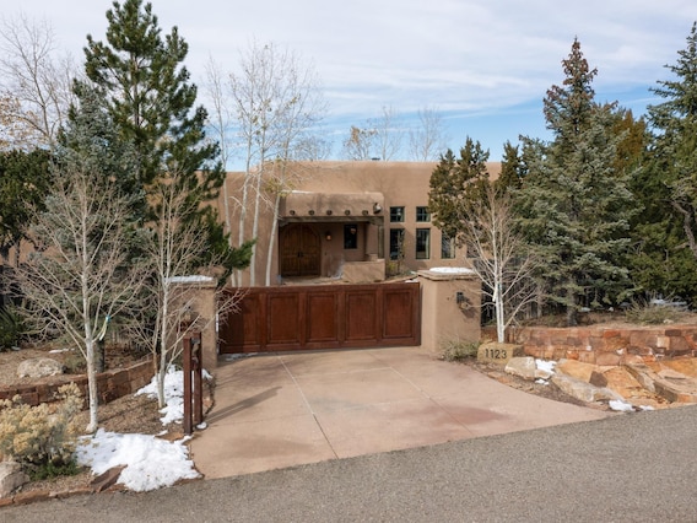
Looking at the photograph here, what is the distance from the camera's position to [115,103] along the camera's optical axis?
371 inches

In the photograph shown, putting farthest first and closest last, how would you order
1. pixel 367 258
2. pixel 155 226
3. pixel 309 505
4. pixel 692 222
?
pixel 367 258, pixel 692 222, pixel 155 226, pixel 309 505

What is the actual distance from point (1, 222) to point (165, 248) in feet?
14.7

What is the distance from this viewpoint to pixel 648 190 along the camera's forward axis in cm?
1340

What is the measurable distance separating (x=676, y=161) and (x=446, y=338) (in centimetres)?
853

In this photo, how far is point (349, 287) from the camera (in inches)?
435

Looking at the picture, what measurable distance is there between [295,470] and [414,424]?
6.45ft

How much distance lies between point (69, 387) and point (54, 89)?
16.9 m

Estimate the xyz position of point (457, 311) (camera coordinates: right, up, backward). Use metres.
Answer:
(2.28, -1.05, -10.87)

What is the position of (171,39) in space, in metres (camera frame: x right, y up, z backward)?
(-3.42, 4.27, -9.76)

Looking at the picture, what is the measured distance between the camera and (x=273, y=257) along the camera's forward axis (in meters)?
21.5

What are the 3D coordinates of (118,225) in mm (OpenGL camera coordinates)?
(-3702, 581, -8114)

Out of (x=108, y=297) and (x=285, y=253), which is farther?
(x=285, y=253)

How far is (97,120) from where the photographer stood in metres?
8.32

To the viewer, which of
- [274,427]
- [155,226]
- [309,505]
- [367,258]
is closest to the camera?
[309,505]

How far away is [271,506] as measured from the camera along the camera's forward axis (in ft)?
16.0

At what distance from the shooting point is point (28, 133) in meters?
18.7

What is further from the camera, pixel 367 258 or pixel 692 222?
pixel 367 258

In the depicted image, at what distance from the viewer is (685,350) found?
10.6 meters

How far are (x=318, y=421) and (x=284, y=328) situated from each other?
4.02m

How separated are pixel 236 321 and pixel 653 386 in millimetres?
7657

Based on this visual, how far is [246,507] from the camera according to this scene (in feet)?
15.9
